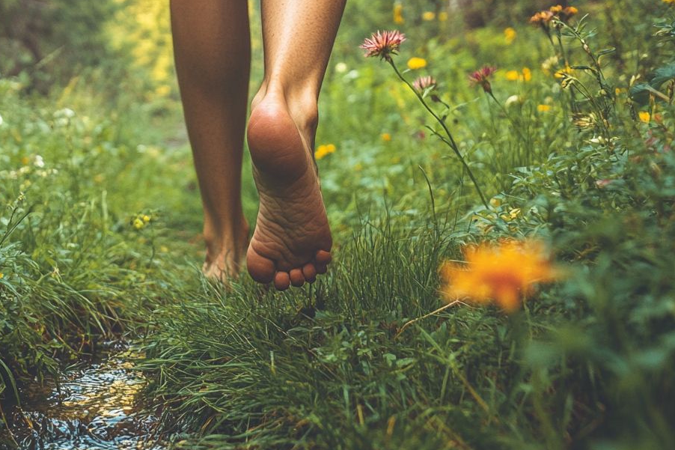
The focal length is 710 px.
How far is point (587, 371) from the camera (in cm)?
42.1
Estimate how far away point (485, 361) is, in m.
0.468
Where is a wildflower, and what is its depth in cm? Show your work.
Position in the image: (498, 273)
Edges: (446, 281), (551, 264)
Size in the image = sqrt((551 - 446)^2 + (281 - 264)^2) = 106 px
Physical size ≈ 5.5 cm
Depth = focal length * physical size / size in the image = 710 * 5.5 / 106 = 36.8 cm
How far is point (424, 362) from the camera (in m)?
0.486
